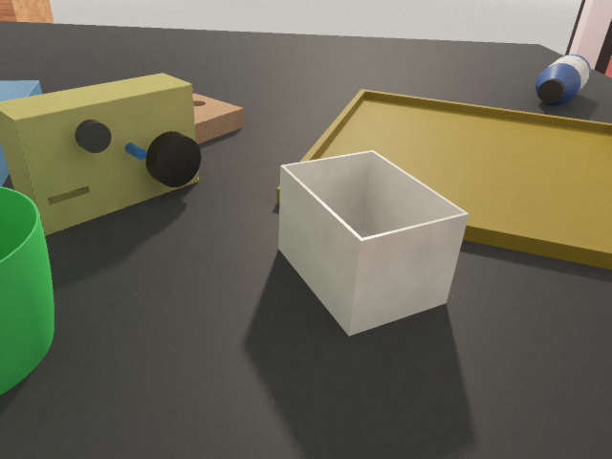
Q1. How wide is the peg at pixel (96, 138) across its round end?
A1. 2.2 centimetres

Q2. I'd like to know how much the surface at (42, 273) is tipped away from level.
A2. 87 degrees

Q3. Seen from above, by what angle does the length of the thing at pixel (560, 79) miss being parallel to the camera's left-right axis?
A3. 55 degrees

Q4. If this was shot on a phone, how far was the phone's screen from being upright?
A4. 32 degrees

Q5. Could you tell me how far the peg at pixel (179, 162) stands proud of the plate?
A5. 1.4 centimetres

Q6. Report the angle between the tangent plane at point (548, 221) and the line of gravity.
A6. 90 degrees

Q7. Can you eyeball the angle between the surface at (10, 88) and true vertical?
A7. 90 degrees

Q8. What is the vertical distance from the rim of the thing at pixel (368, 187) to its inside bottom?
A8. 6.3 centimetres

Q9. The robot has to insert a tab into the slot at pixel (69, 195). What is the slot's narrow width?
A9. 0.6 centimetres

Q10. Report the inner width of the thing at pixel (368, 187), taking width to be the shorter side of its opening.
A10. 6.9 centimetres

